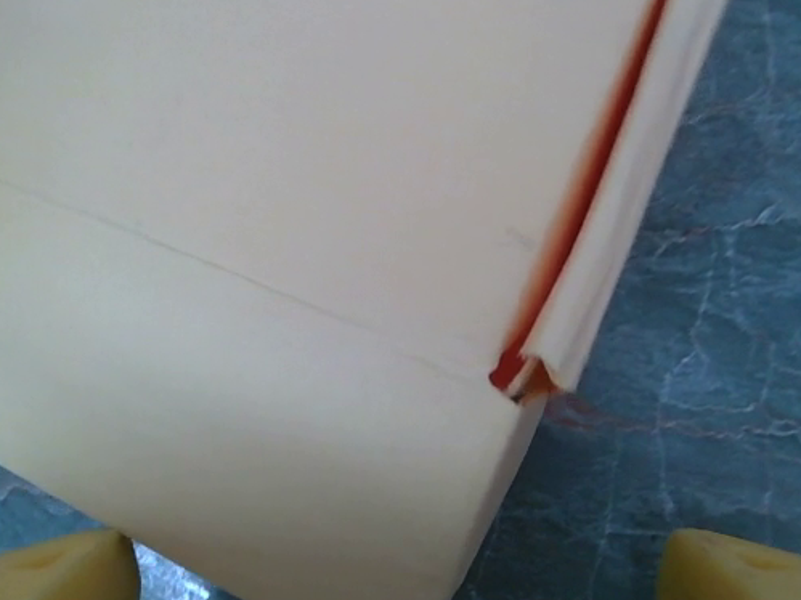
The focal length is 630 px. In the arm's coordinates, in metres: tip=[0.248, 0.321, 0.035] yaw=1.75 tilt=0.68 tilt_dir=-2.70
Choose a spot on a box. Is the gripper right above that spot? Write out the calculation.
Box: at (231, 153)
Where the gripper would land: (399, 559)
Offset right in the image ≈ -0.021 m
Offset up in the image ≈ 0.060 m
Image right, in the arm's axes = (cos(yaw), sin(yaw)) = (cos(1.75), sin(1.75)) = (-0.178, 0.984)
Image up, in the arm's axes = (-sin(yaw), cos(yaw)) = (-0.984, -0.178)
Move = offset right × image right + offset up × image up = -0.021 × (-0.178, 0.984) + 0.060 × (-0.984, -0.178) = (-0.055, -0.031) m
New position = tip + move = (0.248, 0.321) + (-0.055, -0.031) = (0.193, 0.290) m
Distance to move = √((-0.055)² + (-0.031)²) = 0.063 m
Lined up (within 0.02 m)? 0.063 ≥ 0.02, so no
